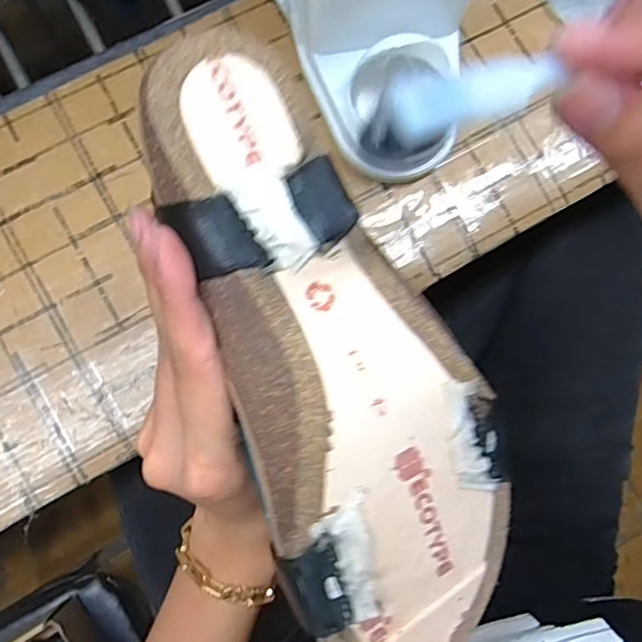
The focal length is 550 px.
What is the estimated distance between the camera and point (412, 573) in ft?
0.585

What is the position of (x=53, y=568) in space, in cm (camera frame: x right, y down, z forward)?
(-53.6, 49.7, 106.4)

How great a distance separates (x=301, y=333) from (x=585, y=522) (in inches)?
16.53

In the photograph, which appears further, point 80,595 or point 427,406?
point 80,595

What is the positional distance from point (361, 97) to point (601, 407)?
34.0 cm

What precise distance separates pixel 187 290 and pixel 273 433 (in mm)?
54

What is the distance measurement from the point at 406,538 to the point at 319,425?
0.048m

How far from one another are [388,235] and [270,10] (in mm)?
174

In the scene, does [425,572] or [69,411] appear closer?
[425,572]

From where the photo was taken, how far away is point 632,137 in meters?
0.146

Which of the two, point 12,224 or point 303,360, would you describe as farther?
point 12,224

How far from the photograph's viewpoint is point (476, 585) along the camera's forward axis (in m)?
0.192

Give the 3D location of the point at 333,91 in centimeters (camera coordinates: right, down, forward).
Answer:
(0.8, -14.1, 34.9)

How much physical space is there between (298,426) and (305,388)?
12 millimetres

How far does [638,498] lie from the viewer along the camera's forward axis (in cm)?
116.9

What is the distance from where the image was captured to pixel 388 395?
0.577 feet

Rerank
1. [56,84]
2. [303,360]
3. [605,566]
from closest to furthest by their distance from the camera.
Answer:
[303,360] → [56,84] → [605,566]

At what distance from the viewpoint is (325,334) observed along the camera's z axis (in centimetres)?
17.8

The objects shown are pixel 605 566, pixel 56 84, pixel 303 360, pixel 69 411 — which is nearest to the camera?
pixel 303 360

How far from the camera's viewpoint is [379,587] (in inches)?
6.72

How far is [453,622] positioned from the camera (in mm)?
189

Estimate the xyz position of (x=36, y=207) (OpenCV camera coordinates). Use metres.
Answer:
(-0.181, -0.072, 0.348)

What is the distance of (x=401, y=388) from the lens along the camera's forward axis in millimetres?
178
